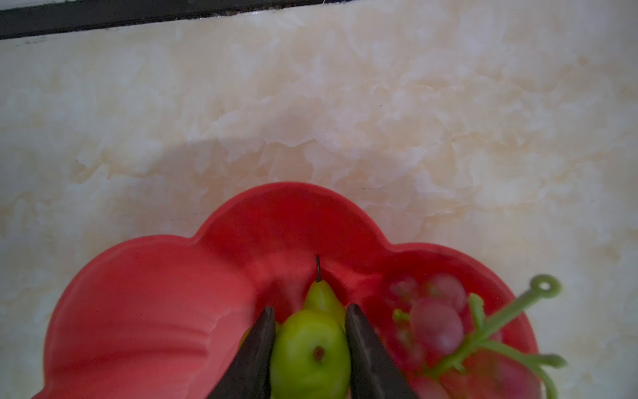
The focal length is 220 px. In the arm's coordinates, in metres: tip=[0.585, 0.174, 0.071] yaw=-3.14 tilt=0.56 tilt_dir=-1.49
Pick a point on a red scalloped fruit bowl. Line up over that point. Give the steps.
Red scalloped fruit bowl: at (156, 311)
Going straight down, the gripper lands at: (308, 318)
Error right in the picture ≈ -0.079 m
Error up in the picture ≈ -0.006 m, ignoring height (the point only appears above the landing spot because of the viewpoint)
Picture right, in the arm's axes = (cos(yaw), sin(yaw)) = (cos(-3.14), sin(-3.14)) = (-1.000, -0.002)
Picture up, in the arm's axes = (-sin(yaw), cos(yaw)) = (0.002, -1.000)
Move = error right · picture right + error up · picture up = -0.079 · (-1.000, -0.002) + (-0.006) · (0.002, -1.000) = (0.079, 0.006) m
New position = tip + move = (0.585, 0.174) + (0.079, 0.006) = (0.664, 0.180) m
Length of the move = √(0.079² + 0.006²) = 0.079 m
Lined up before the move (within 0.02 m)? 0.079 ≥ 0.02, so no
